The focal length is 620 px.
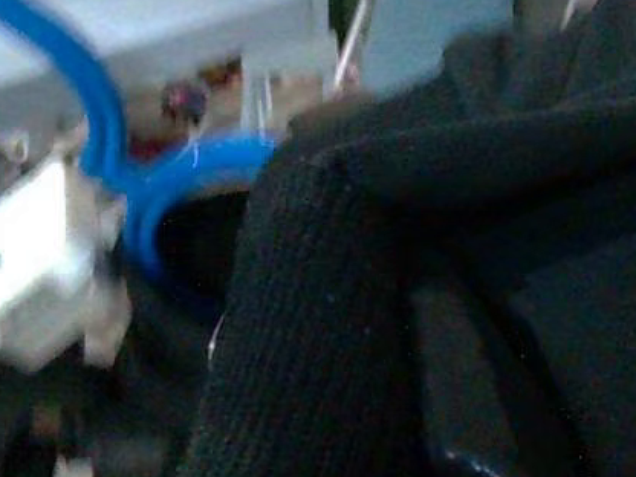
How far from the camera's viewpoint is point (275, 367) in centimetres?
6.3

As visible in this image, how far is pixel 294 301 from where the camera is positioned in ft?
0.22

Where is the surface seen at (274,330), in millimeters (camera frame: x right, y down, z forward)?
(-5, 10, 65)

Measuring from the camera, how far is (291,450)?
0.06 metres

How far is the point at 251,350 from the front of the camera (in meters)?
0.07

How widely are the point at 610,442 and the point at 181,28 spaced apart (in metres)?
0.62

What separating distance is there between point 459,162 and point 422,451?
0.132 feet

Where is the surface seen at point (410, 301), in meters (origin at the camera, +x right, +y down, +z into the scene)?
(0.011, 0.008, 0.074)

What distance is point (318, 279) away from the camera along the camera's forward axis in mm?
68

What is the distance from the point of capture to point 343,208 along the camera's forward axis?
7.5cm

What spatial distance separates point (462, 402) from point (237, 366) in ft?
0.08

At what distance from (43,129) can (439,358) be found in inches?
21.68

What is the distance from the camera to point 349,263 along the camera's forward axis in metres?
0.07

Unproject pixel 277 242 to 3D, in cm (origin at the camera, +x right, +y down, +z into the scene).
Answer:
(-0.5, 0.0, 7.3)

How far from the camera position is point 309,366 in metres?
0.06

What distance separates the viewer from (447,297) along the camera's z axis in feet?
0.25

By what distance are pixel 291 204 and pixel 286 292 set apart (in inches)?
0.53

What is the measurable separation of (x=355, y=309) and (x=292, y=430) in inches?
0.57
